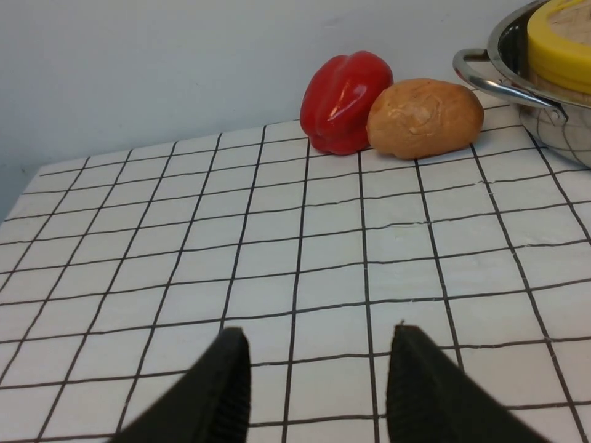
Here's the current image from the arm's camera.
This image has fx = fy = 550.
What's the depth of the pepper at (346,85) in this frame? It's 45.3cm away.
